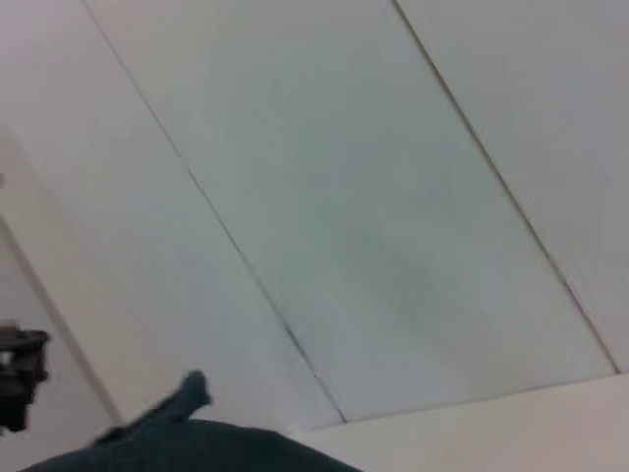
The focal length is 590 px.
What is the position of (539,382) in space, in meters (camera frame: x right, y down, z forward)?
(0.197, 0.130, 0.542)

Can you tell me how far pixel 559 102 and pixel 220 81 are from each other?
36.1 centimetres

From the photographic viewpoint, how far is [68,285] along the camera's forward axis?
1.150m

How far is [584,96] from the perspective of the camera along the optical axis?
0.411m

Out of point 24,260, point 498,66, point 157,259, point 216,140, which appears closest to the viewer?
point 498,66

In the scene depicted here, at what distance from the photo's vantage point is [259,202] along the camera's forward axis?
683 mm

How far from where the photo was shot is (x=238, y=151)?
0.671 m

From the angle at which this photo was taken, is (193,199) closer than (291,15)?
No

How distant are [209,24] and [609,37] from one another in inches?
15.38

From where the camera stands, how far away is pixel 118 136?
2.672 feet

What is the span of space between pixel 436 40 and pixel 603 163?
6.07 inches

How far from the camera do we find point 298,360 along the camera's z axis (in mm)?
761

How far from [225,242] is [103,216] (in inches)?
11.01

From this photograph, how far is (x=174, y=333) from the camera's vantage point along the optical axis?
3.080 ft

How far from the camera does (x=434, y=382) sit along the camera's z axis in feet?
2.041

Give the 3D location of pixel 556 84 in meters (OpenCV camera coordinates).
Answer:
(0.165, -0.108, 0.419)

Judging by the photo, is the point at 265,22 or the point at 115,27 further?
the point at 115,27

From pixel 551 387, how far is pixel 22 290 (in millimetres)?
1203

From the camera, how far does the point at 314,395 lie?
77.0cm

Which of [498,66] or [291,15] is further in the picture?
[291,15]

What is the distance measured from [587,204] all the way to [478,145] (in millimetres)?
93

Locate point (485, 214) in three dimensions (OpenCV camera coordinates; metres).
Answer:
(0.138, -0.020, 0.502)

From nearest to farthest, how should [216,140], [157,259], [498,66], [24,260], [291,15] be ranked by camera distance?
1. [498,66]
2. [291,15]
3. [216,140]
4. [157,259]
5. [24,260]
